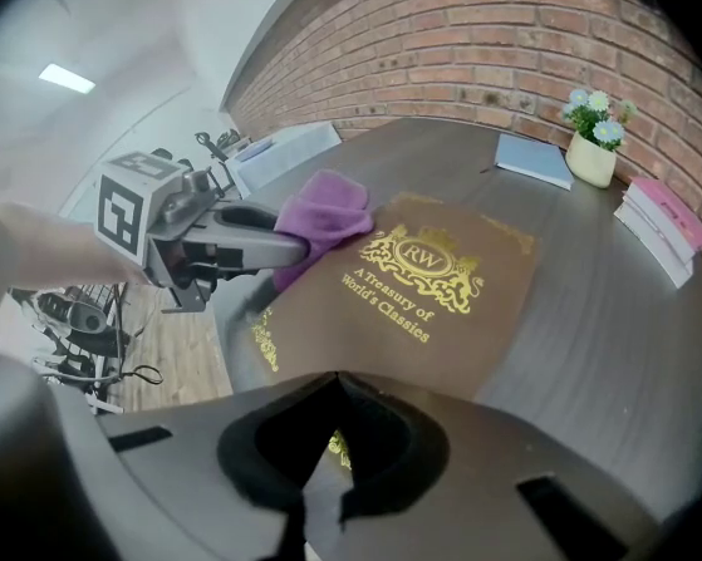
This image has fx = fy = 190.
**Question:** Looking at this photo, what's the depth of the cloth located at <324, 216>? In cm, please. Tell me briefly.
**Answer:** Seen from the camera, the cloth located at <324, 216> lies at a depth of 15.2 cm.

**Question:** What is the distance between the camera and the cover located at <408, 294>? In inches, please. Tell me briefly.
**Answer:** The depth of the cover located at <408, 294> is 5.1 in.

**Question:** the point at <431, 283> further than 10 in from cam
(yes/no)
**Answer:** no

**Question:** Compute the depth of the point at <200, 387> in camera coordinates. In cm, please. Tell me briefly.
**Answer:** In camera coordinates, the point at <200, 387> has a depth of 93.0 cm.

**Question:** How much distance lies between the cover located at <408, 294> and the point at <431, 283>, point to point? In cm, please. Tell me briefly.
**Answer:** As the crow flies, the cover located at <408, 294> to the point at <431, 283> is 1.9 cm.

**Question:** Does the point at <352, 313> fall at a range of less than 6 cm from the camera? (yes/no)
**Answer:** no

